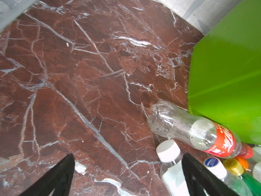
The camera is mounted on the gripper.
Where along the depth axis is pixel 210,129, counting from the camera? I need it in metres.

0.208 metres

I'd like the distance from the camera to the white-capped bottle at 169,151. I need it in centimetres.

19.1 centimetres

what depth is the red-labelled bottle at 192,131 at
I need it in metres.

0.205 metres

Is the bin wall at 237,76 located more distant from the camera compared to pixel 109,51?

no

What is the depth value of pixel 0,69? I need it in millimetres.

177 millimetres

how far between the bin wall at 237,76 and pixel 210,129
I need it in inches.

3.8 inches

